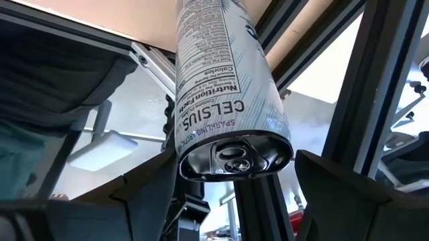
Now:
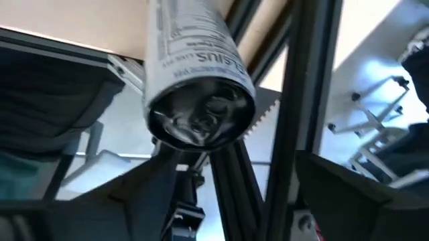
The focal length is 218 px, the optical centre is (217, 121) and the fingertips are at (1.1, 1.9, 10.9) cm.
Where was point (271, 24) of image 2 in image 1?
[311, 24]
